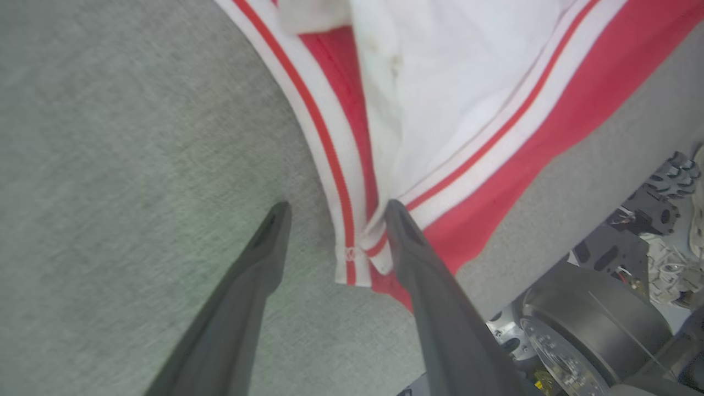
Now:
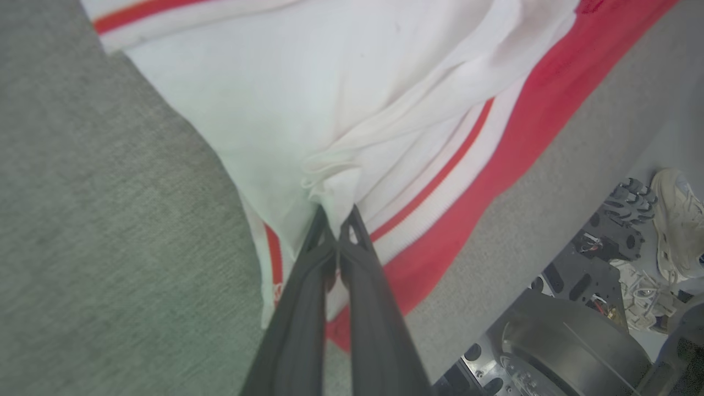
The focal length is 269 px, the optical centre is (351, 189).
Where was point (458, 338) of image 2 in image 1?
[496, 299]
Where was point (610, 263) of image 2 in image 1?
[640, 236]
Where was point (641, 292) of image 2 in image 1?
[668, 267]
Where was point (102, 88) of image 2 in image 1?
[193, 65]
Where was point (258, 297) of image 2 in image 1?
[330, 256]
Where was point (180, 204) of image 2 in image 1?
[265, 174]
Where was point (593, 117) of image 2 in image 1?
[652, 91]
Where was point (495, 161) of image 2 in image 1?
[552, 136]
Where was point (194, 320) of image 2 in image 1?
hidden
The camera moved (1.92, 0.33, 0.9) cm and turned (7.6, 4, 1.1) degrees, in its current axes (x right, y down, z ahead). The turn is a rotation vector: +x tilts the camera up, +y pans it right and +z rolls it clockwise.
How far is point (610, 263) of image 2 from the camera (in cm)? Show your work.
In image 1: (640, 236)
Lens distortion: too large to triangulate
Depth ~ 49.2 cm
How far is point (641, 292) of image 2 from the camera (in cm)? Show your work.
In image 1: (668, 267)
Lens distortion: too large to triangulate
Depth ~ 56.7 cm
